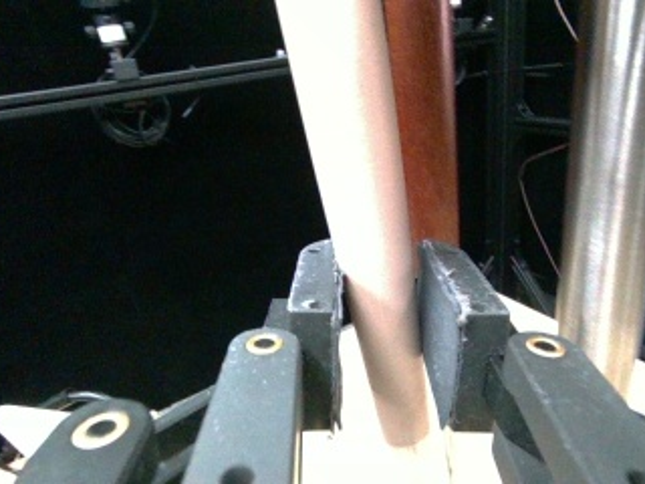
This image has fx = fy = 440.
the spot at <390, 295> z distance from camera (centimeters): 9
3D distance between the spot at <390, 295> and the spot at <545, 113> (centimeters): 140
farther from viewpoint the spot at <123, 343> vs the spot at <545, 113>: spot at <545, 113>
